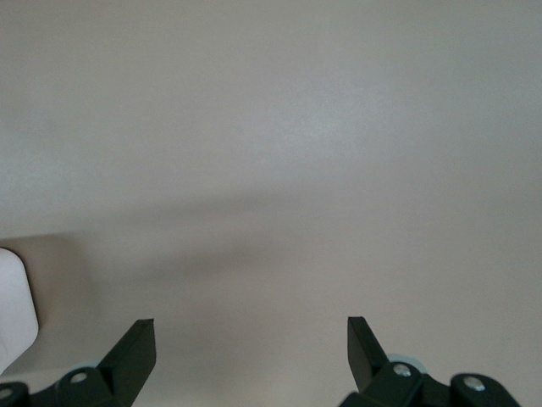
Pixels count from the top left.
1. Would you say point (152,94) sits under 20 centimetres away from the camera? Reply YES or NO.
NO
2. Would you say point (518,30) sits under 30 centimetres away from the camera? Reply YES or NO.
NO
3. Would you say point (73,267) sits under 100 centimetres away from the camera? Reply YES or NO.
YES
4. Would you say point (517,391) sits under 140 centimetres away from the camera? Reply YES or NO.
YES
